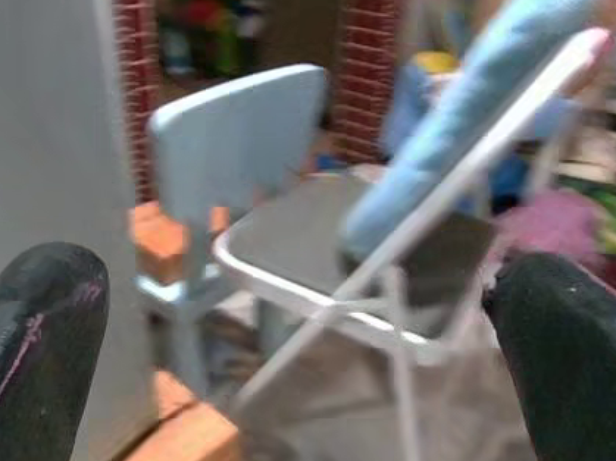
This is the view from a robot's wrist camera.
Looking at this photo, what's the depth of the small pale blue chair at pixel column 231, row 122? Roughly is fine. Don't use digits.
Eighty-five centimetres.
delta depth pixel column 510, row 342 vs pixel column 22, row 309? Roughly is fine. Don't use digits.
Three centimetres.
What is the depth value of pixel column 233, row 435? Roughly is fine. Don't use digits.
Eighty-three centimetres.
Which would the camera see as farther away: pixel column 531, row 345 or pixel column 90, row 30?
Pixel column 90, row 30.
